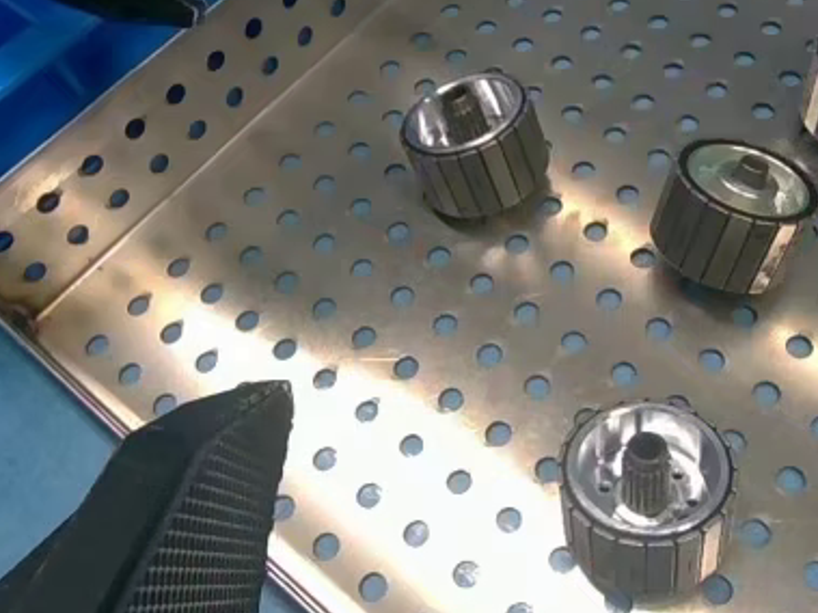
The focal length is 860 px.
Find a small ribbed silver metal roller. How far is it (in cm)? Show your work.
Pixel: (471, 137)
Endpoints: (450, 85), (504, 210)
Size in the image = sqrt((504 - 450)**2 + (210 - 85)**2) = 136 px
Real size ~ 3.8 cm
Depth = focal length * real size / size in the image = 860 * 3.8 / 136 = 24.0 cm
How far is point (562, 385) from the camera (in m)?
0.221
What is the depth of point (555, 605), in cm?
19.3
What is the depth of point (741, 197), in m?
0.209
